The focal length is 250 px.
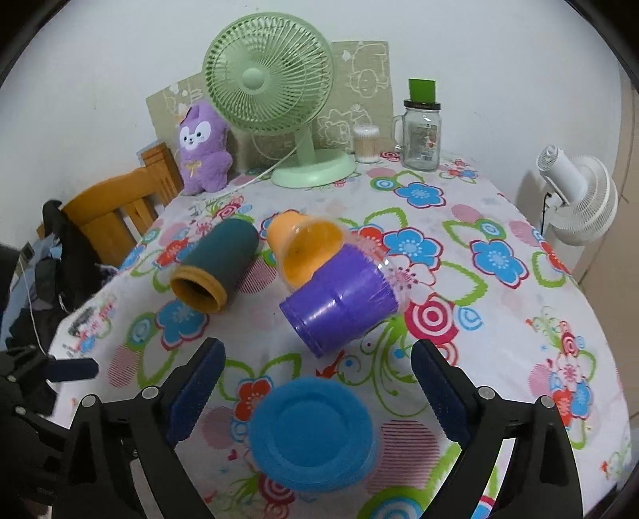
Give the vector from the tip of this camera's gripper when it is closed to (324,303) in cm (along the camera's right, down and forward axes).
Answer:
(0.4, -1.6, 3.6)

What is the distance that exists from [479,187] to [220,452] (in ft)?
1.719

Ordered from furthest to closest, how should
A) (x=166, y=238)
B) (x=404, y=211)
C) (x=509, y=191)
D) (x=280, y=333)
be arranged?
(x=509, y=191), (x=166, y=238), (x=404, y=211), (x=280, y=333)

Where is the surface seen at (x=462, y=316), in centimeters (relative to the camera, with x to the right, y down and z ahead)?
(13.3, 4.0, 19.6)

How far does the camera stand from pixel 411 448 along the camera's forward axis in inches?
5.06

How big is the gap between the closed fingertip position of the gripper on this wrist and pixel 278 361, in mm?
83

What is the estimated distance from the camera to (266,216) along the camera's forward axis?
14.50 inches

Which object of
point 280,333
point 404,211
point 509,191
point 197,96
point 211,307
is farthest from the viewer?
point 509,191

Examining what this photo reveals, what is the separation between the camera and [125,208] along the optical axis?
0.578 m

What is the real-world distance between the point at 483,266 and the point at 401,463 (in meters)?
0.219

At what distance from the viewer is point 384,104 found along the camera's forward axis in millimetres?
449

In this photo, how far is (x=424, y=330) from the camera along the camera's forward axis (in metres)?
0.195

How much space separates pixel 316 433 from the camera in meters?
0.085

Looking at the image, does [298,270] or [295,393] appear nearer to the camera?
[295,393]

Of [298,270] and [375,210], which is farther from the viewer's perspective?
[375,210]

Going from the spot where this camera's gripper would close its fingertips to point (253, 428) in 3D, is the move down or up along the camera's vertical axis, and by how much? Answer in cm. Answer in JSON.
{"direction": "down", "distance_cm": 3.1}

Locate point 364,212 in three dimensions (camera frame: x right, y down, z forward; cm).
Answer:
(6.6, -8.5, 33.7)

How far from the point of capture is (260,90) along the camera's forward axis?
270mm

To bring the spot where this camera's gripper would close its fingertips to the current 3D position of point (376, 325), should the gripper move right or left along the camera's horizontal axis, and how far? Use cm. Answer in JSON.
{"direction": "right", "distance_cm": 5.0}

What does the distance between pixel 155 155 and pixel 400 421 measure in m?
0.693

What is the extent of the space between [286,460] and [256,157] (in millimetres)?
608

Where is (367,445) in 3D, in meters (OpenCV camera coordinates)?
(0.020, 0.068, 0.078)

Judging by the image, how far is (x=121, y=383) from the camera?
185mm

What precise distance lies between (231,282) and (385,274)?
15.3 centimetres

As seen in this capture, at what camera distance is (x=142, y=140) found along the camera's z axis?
47.5 centimetres

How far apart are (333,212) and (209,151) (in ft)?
1.052
